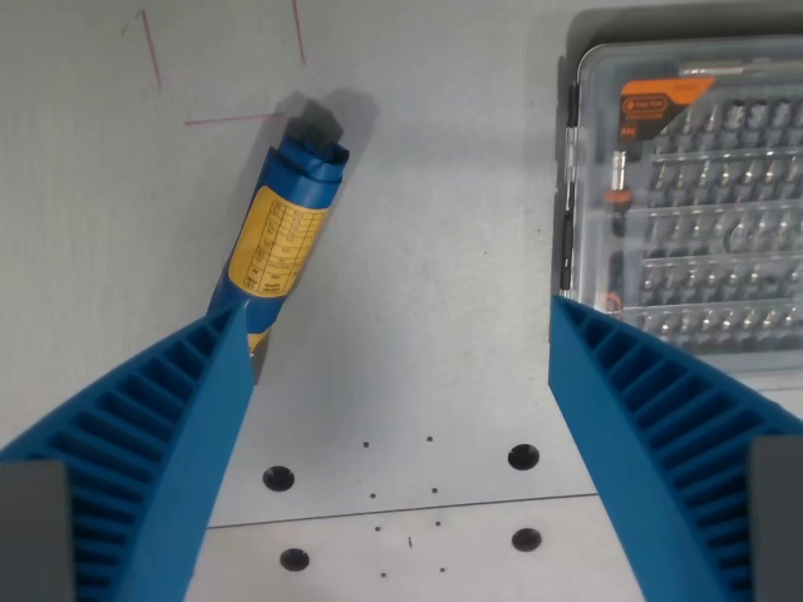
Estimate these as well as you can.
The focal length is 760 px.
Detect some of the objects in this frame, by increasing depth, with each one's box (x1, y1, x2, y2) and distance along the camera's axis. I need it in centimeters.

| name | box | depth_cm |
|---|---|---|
| blue cylindrical tube | [208, 135, 349, 350] | 32.6 |
| clear plastic screwdriver case | [563, 38, 803, 375] | 35.2 |

